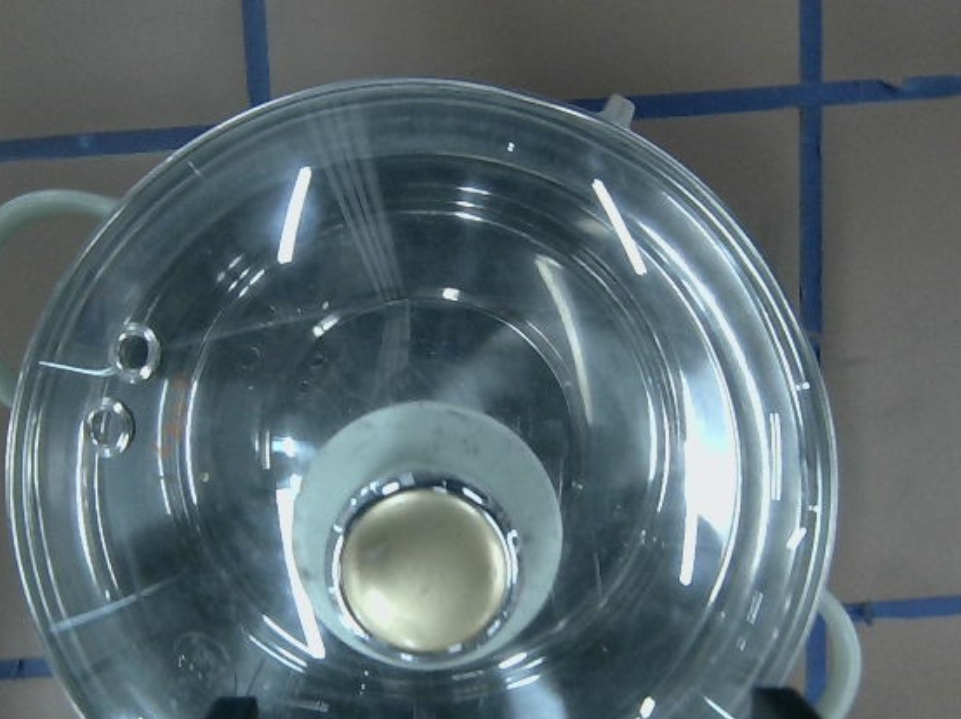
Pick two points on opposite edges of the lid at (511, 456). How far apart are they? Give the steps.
Real size ≈ 23.8 cm
Endpoints: (11, 456), (833, 456)
Size in the image = 833 - 11 = 822 px
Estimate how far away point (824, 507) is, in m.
0.236
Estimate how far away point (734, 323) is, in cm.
23.9
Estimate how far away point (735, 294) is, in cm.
23.6
